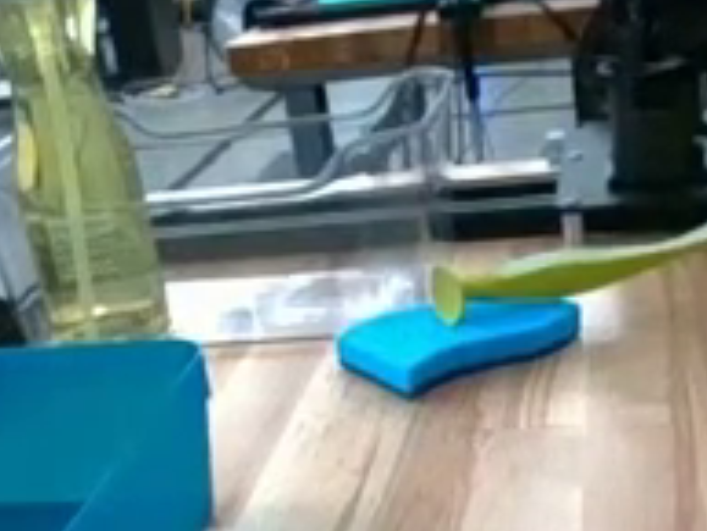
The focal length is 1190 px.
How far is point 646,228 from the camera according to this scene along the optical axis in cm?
74.8

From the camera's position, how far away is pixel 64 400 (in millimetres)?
502

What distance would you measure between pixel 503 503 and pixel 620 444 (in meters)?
0.065

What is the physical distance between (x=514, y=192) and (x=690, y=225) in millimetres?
136

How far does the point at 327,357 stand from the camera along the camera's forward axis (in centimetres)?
62.4

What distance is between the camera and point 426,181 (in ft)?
2.477

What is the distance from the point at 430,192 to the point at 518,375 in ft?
0.749

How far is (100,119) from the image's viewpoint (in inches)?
25.50

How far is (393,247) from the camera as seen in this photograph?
758 millimetres

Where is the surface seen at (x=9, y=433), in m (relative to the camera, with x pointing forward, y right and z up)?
(0.511, -0.147, -0.073)

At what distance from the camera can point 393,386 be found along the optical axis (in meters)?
0.562

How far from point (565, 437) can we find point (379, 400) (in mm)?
100

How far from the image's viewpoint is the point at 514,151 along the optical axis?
900mm

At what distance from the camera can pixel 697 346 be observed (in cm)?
56.8

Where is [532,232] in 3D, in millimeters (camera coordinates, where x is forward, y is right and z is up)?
(792, 120, 20)

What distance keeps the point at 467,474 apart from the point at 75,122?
29.5cm

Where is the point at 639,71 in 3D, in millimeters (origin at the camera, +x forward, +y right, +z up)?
(718, 171, 113)

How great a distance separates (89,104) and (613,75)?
1.014ft
